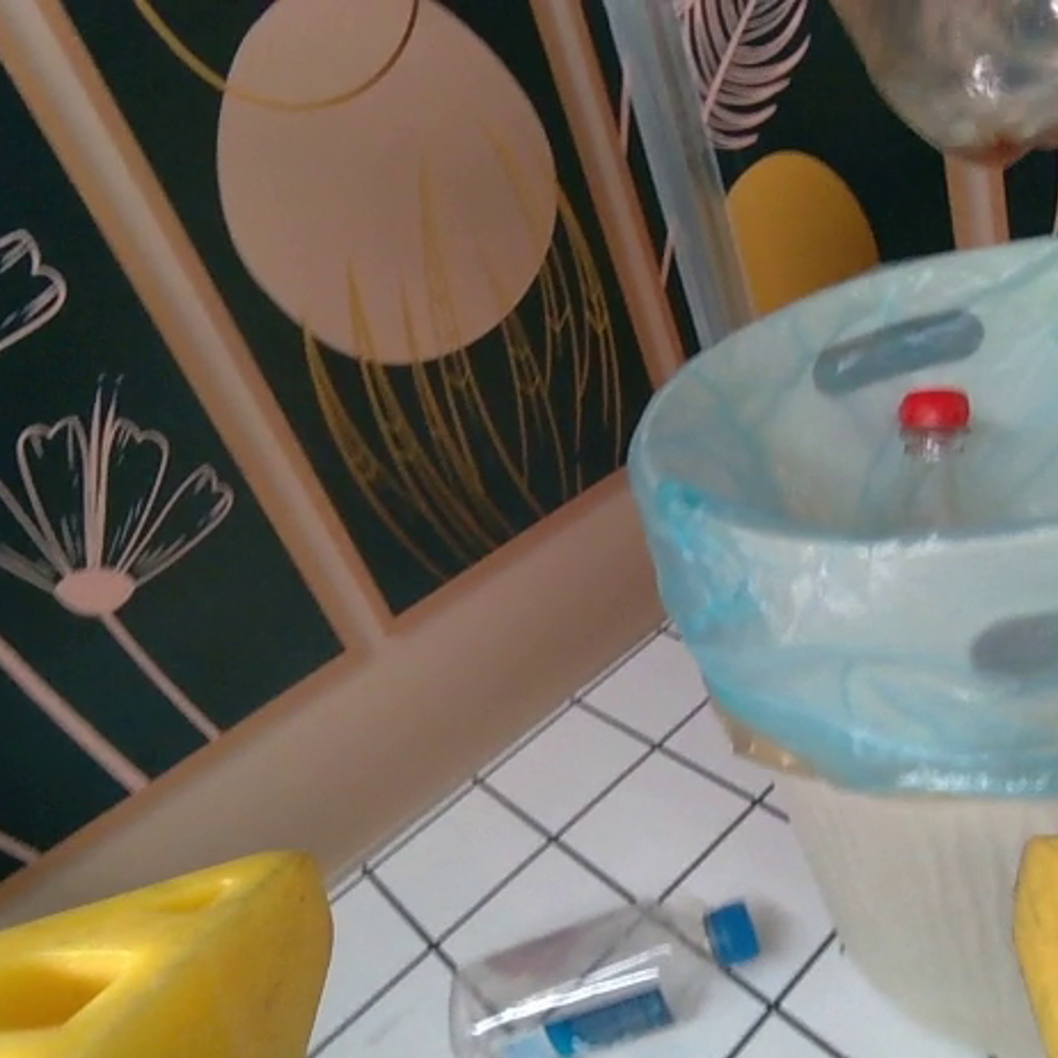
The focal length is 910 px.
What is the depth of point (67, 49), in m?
0.501
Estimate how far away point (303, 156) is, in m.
0.594
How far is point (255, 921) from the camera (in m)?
0.078
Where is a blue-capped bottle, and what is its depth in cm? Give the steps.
Position in the image: (603, 983)
Edge pixels: (451, 1036), (755, 927)
Apparent size = √((755 − 451)² + (1036 − 927)²) = 323 px
Physical size ≈ 16.3 cm
Depth = focal length × physical size ÷ apparent size = 910 × 16.3 ÷ 323 = 45.9 cm
